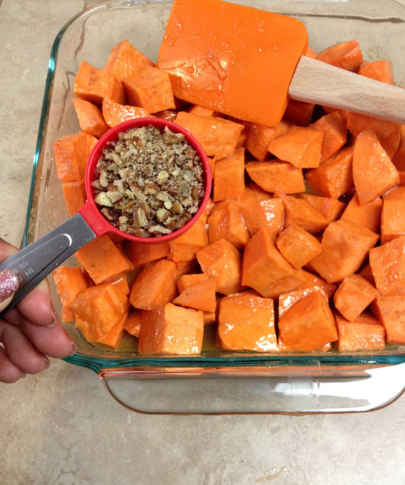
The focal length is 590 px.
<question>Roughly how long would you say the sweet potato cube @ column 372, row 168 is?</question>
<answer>About 4.0cm</answer>
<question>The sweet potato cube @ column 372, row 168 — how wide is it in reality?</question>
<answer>About 2.3cm</answer>
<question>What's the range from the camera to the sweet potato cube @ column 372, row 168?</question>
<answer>About 33.9cm</answer>
